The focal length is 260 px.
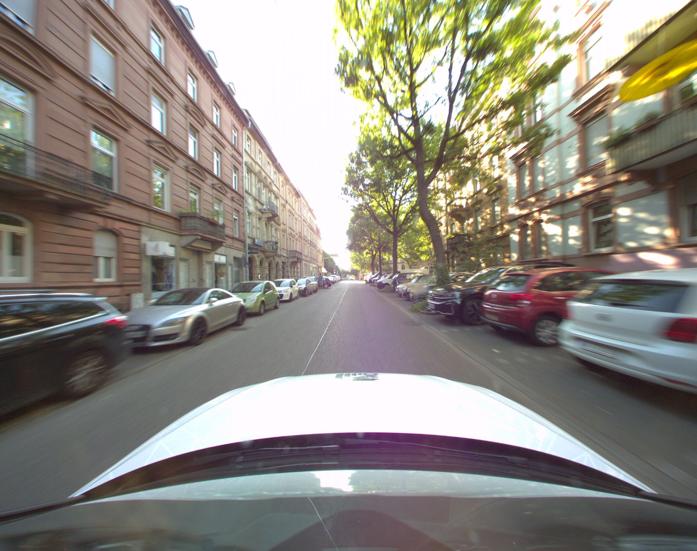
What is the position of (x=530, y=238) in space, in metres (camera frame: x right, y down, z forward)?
(10.67, -2.13, 15.73)

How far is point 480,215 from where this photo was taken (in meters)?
21.9

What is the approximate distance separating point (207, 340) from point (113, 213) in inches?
294

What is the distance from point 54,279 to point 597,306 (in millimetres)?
13344

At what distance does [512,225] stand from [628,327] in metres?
16.3

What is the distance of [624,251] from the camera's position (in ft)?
33.5

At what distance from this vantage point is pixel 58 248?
825cm

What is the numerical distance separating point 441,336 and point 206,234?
45.6 ft

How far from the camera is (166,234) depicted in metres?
13.1

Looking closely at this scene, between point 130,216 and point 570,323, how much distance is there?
14812mm

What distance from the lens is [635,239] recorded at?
9.86 m

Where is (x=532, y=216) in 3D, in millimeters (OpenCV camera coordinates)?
(10403, -3308, 15117)

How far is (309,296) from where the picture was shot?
21691 mm

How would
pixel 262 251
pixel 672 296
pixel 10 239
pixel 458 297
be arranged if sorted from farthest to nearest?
pixel 262 251 > pixel 10 239 > pixel 458 297 > pixel 672 296

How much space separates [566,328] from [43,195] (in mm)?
12458

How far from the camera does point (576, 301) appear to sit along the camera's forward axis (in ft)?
12.3

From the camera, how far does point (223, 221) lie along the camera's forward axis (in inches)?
742

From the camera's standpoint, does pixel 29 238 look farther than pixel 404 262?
No

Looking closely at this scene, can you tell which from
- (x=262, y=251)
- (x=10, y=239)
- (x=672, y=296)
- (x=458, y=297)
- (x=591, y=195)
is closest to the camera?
(x=672, y=296)

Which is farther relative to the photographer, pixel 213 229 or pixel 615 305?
pixel 213 229

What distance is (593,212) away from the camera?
519 inches

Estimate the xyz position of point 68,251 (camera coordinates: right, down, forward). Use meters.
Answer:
(-9.35, -0.73, 8.55)

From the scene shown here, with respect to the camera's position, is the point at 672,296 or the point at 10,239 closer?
the point at 672,296
